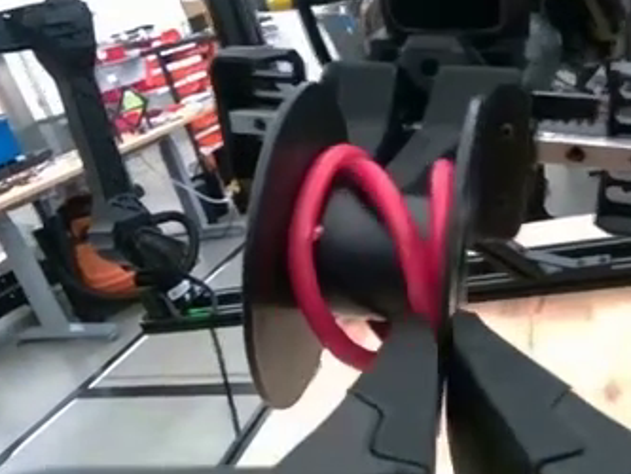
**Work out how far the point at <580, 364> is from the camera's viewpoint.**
46cm.

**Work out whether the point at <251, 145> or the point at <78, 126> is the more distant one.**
The point at <78, 126>.

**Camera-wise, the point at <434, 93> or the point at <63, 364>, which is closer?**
The point at <434, 93>.

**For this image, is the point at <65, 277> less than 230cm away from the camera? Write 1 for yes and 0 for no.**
0

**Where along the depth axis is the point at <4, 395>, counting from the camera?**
284cm.

